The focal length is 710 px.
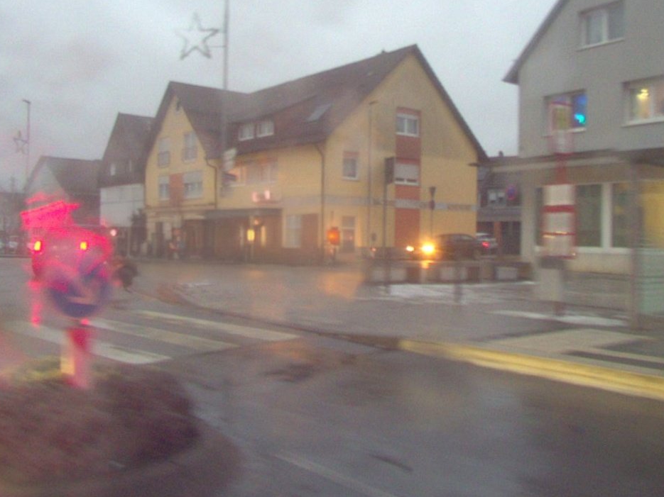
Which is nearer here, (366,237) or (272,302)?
(272,302)

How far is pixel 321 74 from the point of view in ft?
154

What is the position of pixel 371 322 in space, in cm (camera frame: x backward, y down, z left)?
(-982, 100, -54)

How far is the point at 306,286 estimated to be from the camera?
14.8m

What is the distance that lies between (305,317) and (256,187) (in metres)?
32.7

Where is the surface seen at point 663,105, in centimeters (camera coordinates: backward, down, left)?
(-2273, -446, -1057)

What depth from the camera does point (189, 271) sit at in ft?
94.1

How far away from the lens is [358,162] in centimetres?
3886

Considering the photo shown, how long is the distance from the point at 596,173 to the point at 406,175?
17670 millimetres

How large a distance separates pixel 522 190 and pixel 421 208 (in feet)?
42.6

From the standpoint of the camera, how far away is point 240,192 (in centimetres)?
4414

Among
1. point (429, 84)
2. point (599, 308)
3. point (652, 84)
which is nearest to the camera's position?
point (599, 308)

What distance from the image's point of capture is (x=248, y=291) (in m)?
13.9

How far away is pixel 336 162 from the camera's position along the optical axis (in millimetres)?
37781

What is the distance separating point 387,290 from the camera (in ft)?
45.4

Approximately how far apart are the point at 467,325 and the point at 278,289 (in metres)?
5.68

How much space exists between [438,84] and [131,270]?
39.8m

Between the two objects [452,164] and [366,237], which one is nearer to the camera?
[366,237]

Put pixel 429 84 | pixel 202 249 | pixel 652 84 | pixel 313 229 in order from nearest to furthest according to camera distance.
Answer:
pixel 652 84
pixel 202 249
pixel 429 84
pixel 313 229

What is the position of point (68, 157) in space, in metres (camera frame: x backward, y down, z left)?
(-74.83, -9.56, 28.22)

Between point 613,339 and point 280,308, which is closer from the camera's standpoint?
point 613,339

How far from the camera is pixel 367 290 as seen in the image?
1417 cm

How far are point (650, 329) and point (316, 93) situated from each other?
36363mm
